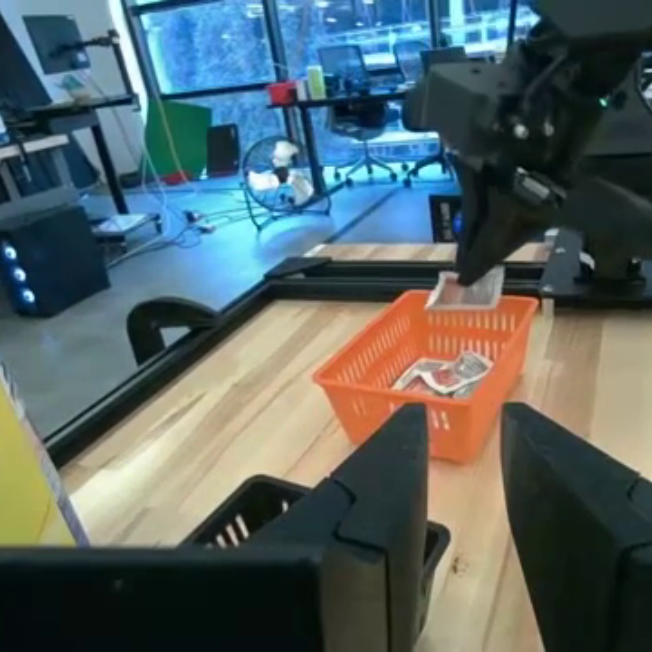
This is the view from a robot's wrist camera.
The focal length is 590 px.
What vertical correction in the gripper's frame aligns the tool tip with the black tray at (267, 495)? 12.6 cm down
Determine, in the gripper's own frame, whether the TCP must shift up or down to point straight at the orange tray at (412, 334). down
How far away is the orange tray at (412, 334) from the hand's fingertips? ~39.6 cm
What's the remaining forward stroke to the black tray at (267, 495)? ~15.7 cm
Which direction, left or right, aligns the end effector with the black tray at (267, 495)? left
